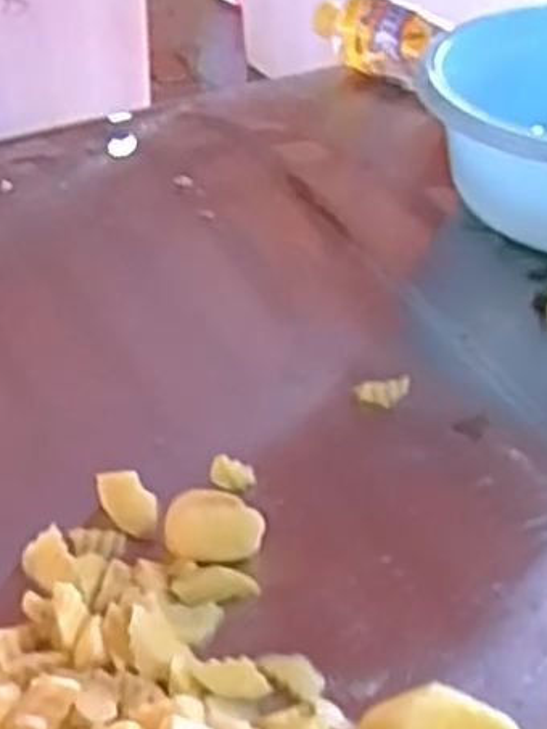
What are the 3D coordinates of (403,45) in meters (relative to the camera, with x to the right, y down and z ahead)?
(0.105, -0.252, 0.886)

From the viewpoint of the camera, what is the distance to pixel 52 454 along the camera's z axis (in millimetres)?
2522

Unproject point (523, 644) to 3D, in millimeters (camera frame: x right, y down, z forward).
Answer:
(118, 132, 461)

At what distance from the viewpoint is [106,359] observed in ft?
7.654

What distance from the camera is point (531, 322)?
672 mm

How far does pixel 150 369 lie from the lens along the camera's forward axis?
2282 mm

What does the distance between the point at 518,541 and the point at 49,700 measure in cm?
25.4

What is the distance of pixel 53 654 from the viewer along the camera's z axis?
44.3 cm

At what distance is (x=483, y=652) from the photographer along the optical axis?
0.460 meters

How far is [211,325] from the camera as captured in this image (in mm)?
2123

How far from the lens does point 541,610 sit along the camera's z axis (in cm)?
47.7

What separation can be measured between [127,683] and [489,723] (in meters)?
0.158

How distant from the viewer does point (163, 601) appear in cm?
46.5

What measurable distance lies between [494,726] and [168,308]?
5.958 ft

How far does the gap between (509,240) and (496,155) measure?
0.302 ft

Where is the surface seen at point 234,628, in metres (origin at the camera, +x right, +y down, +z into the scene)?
(-0.019, 0.127, 0.473)
